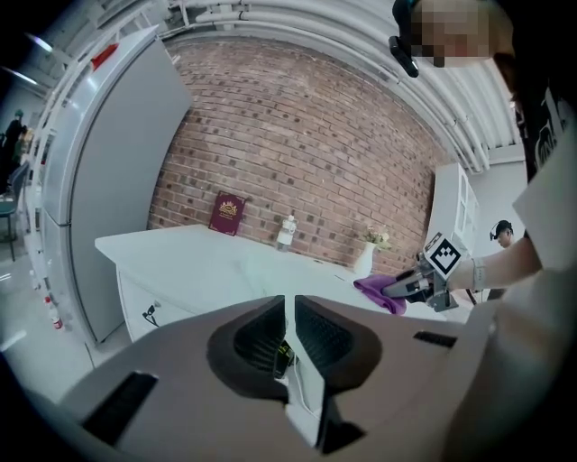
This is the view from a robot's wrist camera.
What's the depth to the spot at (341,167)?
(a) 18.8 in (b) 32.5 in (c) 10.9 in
b

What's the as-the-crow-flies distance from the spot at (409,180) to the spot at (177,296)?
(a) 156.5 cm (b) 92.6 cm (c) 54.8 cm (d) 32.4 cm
a

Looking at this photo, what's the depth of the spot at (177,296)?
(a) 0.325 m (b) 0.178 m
b

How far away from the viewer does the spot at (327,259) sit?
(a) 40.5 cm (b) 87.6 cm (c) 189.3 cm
b

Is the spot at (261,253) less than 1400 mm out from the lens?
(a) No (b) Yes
b

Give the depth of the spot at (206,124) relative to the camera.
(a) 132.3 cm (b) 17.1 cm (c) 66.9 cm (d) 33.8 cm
c

